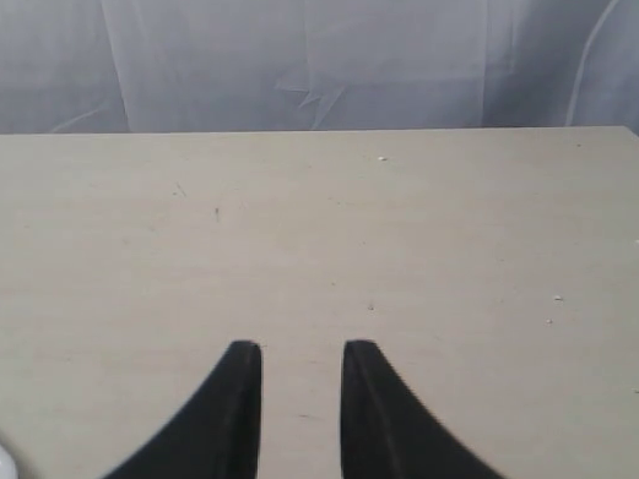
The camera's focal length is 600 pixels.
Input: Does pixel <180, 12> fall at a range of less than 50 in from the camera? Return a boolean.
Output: True
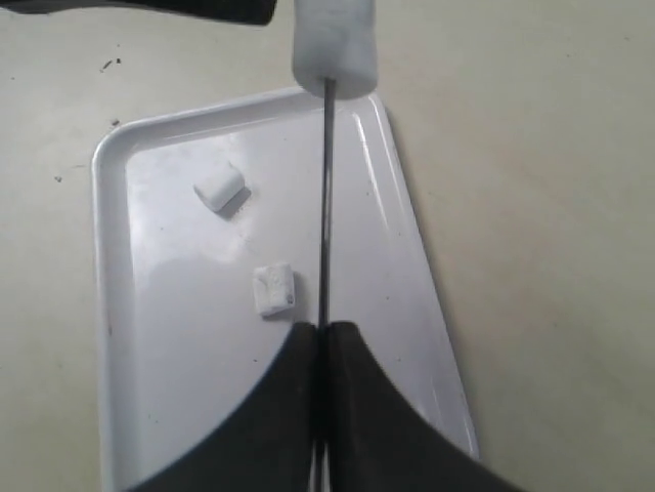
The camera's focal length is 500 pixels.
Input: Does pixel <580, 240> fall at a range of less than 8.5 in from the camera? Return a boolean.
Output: False
